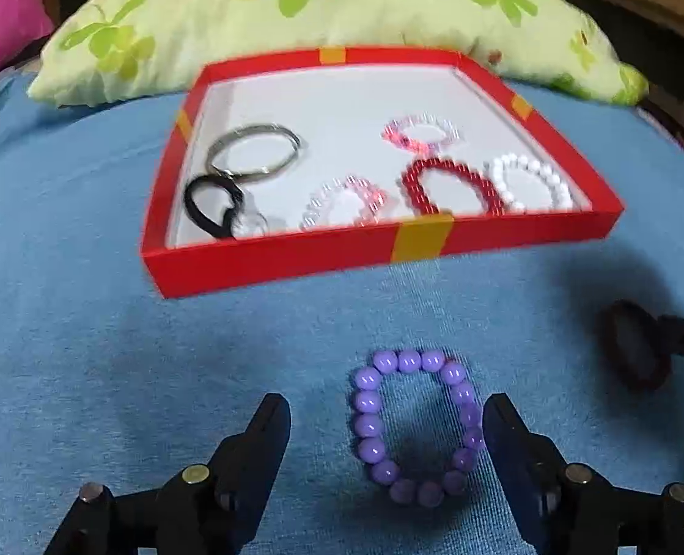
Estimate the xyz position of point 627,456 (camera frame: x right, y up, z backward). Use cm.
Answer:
(12.5, -7.8, -11.6)

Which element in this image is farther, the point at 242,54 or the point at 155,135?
the point at 242,54

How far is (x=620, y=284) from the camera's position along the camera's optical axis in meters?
0.178

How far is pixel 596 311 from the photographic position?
0.165 metres

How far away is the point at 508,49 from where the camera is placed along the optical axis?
33.5 centimetres

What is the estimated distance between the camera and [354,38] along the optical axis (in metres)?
0.324

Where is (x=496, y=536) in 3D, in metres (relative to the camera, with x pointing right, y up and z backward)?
(0.054, -0.094, -0.104)

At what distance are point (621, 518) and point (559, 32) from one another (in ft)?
1.664

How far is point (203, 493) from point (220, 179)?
0.601ft

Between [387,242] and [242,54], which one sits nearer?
[387,242]

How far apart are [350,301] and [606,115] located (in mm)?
457

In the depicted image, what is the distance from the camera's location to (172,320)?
16.2 cm

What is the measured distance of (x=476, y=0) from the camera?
1.016 feet

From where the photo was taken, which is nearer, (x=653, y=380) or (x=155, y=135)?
(x=653, y=380)

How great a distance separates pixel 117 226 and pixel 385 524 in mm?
218

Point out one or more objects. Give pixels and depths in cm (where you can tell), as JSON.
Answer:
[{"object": "blue bed", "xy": [48, 374]}, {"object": "red tray", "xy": [384, 252], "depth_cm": 17.3}]

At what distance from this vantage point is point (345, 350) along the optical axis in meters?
0.152

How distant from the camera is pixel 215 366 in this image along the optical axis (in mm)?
147
